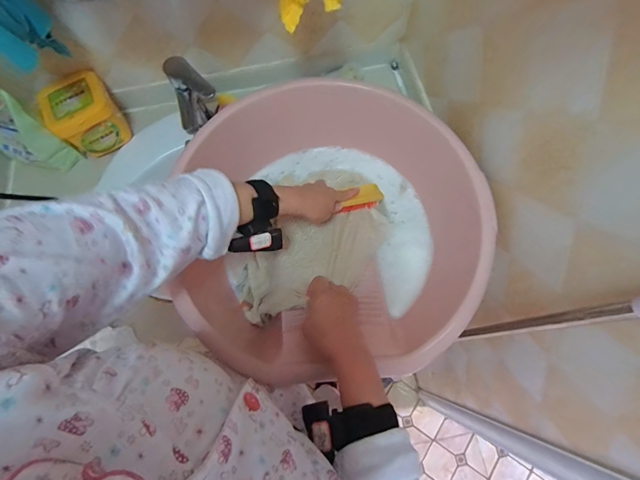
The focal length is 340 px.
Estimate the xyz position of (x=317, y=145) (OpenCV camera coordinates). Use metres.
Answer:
(-0.004, -0.182, 0.651)

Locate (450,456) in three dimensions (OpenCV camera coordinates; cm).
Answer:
(45.9, 76.5, 119.4)

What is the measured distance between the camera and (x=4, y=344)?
8.14 inches

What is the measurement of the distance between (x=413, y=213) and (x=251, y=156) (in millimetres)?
314

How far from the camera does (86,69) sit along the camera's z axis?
665mm

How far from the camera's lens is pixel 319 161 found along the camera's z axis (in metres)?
0.654

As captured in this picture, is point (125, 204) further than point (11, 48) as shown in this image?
No

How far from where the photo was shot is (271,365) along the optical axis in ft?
1.418

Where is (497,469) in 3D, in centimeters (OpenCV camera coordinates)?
(62.2, 80.3, 118.7)

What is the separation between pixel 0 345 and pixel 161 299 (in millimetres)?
434

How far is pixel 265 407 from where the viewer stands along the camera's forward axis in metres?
0.280

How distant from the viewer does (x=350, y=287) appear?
1.609ft

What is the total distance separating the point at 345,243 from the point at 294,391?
0.229 meters

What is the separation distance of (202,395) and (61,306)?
0.399ft

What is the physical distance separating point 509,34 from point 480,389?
662 millimetres

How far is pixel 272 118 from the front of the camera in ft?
1.910

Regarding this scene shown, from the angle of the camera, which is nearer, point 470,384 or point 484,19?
point 484,19

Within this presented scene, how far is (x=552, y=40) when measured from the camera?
1.179ft

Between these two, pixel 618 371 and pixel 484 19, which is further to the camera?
pixel 484 19

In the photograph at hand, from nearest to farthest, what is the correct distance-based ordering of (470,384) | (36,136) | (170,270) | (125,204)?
1. (125,204)
2. (170,270)
3. (36,136)
4. (470,384)

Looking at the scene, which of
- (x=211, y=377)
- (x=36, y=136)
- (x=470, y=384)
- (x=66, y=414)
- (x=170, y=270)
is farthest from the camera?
(x=470, y=384)

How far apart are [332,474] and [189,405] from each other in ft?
0.453

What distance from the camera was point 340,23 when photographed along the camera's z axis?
0.673 meters
